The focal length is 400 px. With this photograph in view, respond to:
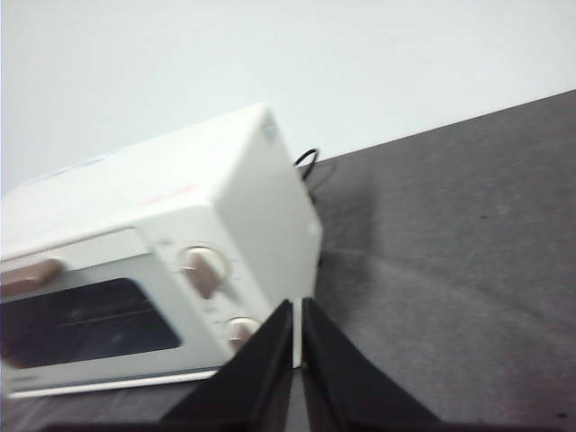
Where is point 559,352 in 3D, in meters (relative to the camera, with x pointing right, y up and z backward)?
(0.200, -0.104, -0.308)

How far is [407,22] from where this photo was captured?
0.614 m

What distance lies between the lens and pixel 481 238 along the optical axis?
1.441 ft

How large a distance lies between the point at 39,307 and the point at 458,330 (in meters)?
0.382

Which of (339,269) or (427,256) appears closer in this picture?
(427,256)

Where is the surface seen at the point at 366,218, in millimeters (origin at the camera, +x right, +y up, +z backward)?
(97, -5, -550)

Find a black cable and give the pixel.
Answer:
(311, 163)

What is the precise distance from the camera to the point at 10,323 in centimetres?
40.5

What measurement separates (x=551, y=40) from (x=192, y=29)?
21.63 inches

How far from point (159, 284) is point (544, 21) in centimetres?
63.2

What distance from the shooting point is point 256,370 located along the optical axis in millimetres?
81

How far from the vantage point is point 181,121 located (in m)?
0.759

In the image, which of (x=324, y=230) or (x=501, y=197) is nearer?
(x=501, y=197)

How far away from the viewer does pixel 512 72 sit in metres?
0.632

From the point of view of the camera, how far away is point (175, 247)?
293 millimetres

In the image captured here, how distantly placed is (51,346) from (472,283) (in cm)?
42.3

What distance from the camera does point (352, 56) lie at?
2.145 ft

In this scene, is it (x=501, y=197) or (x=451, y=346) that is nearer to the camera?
(x=451, y=346)
